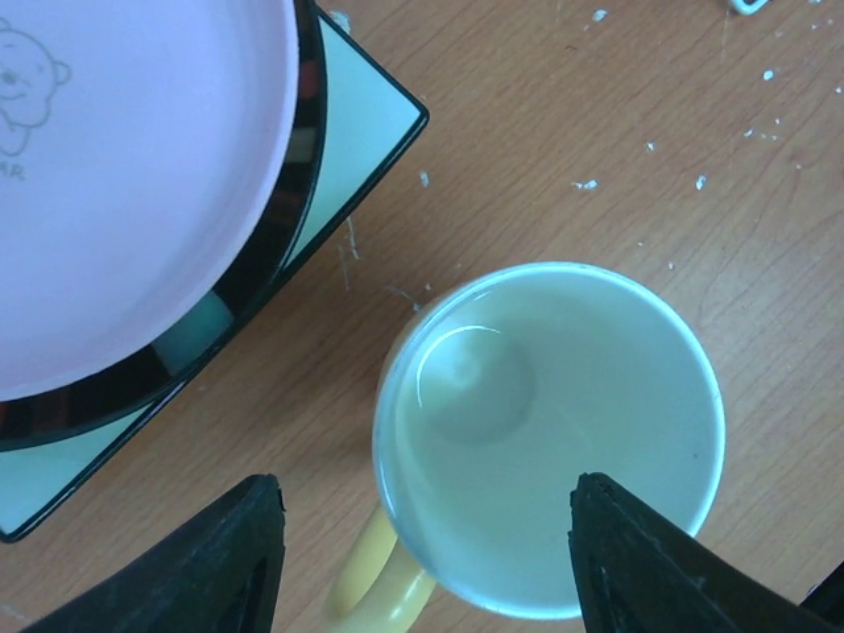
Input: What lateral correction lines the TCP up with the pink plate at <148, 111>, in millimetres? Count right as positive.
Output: -91
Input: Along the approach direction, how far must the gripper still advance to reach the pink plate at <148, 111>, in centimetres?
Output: 10.8
